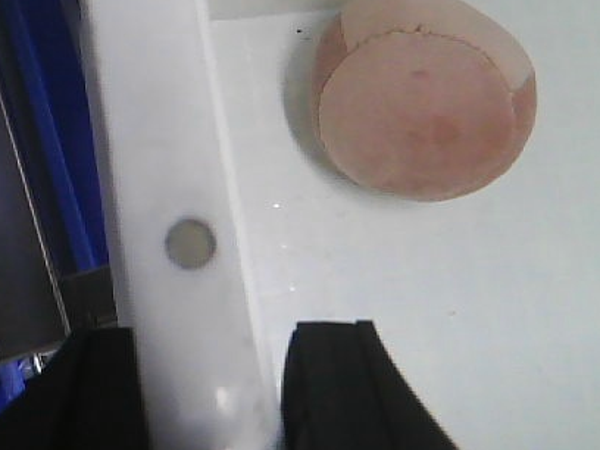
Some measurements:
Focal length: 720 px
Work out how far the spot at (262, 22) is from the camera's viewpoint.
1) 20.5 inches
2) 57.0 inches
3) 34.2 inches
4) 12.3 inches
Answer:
4
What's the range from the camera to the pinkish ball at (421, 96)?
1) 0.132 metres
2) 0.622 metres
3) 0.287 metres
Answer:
3
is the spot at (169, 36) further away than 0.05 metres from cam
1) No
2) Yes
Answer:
2
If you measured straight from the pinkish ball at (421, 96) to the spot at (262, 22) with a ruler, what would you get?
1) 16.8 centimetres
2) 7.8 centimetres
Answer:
2
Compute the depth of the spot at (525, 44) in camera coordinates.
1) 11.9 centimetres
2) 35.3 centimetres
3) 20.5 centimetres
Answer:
2
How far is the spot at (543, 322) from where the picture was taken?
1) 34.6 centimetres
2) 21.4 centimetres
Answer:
1
